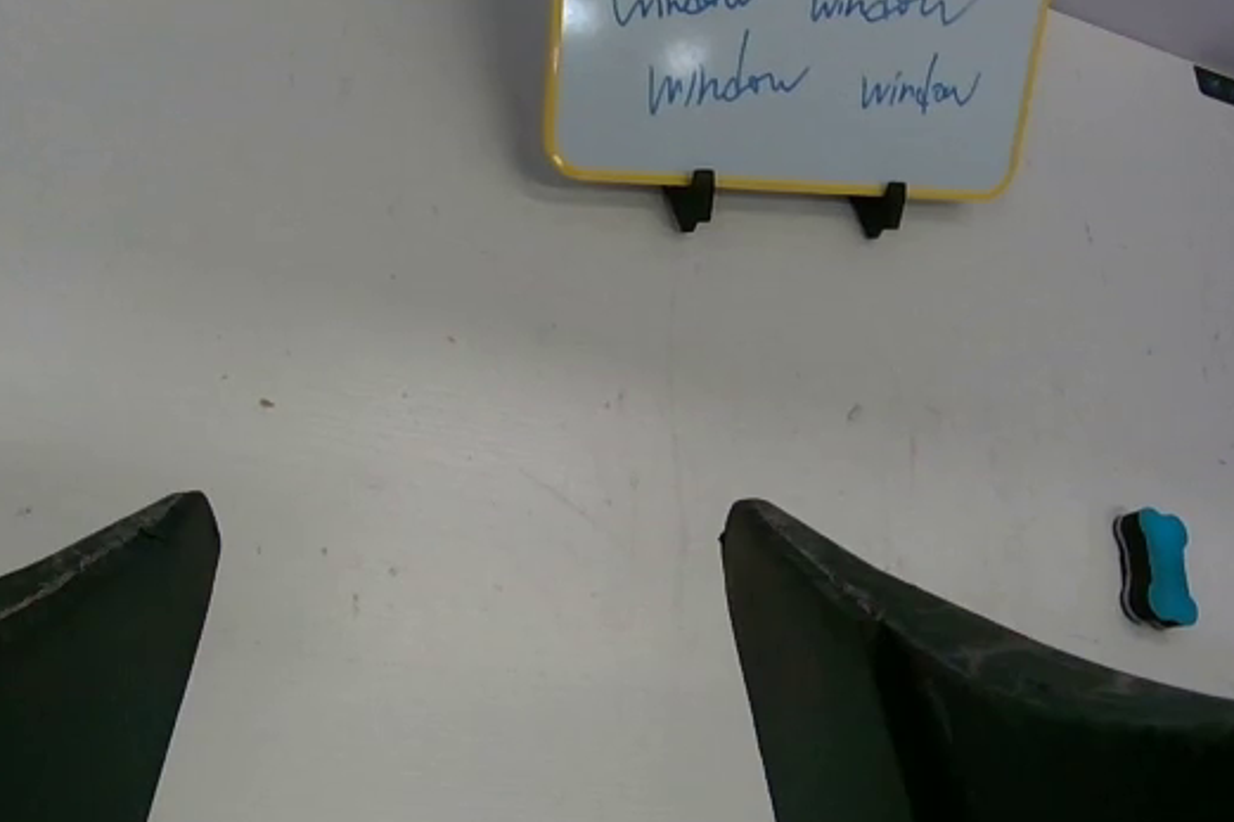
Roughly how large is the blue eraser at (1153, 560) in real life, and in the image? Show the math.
True size ~ 7.4 cm
Edge pixels: (1148, 509), (1161, 627)
Size in the image = sqrt((1161 - 1148)**2 + (627 - 509)**2) = 119 px
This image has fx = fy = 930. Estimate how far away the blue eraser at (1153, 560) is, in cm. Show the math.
Distance = focal length * true size / size in the image = 930 * 7.4 / 119 = 57.8 cm
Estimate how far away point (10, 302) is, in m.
0.45
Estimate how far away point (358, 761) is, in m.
0.42
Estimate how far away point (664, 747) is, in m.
0.47
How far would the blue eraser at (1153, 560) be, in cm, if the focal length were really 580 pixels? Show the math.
Distance = focal length * true size / size in the image = 580 * 7.4 / 119 = 36.1 cm
